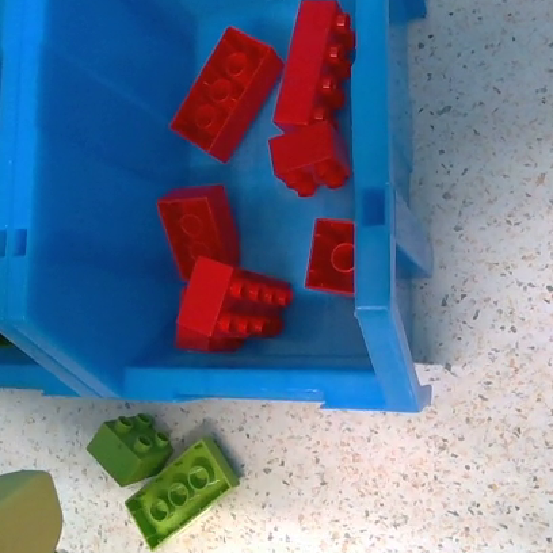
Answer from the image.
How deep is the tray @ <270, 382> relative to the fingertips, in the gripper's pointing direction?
Looks like 12.0 cm.
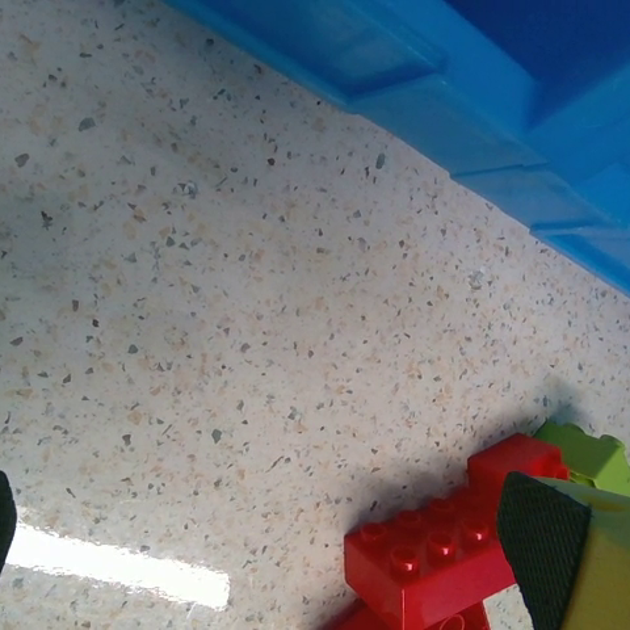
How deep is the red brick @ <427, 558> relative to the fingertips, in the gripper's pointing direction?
Looks like 4.9 cm.
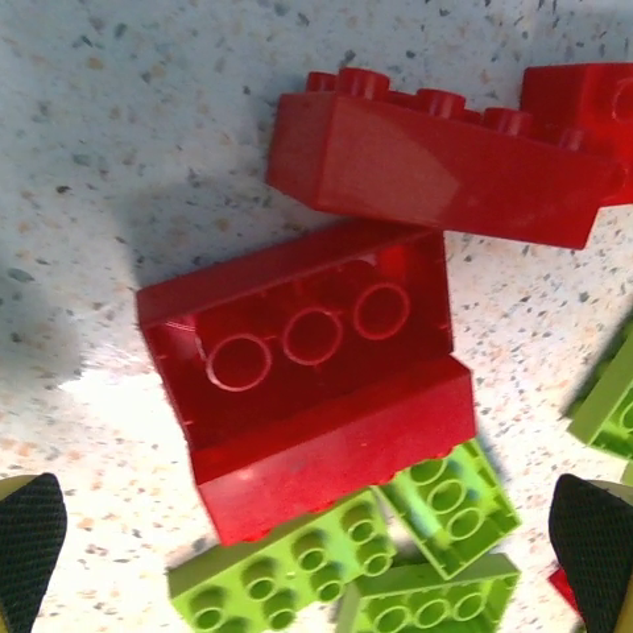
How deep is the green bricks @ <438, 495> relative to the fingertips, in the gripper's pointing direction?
Looks like 5.0 cm.
